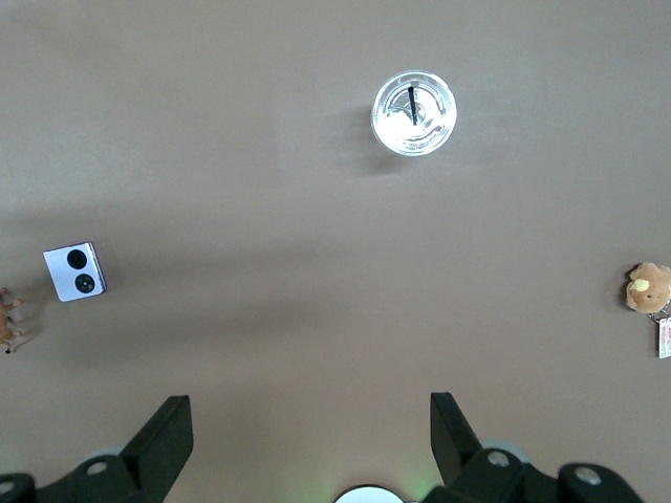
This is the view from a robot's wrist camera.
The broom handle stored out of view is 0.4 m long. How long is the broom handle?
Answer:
The broom handle is 0.4 m long.
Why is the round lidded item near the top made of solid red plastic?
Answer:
It's actually clear, not red.
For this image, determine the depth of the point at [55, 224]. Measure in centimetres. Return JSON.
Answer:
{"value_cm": 64.1}
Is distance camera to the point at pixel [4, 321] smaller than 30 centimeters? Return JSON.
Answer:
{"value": false}
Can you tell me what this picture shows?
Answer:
A plain greyish surface holds a clear round lidded item, a small pale device with two dark circles, a plush toy with a tag and part of a brown figurine, with black gripper fingers at the bottom edge.
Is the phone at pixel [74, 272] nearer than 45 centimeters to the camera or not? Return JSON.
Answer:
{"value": false}
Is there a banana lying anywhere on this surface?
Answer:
No, there is no banana in view.
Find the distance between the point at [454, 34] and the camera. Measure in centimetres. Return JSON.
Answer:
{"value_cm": 58.6}
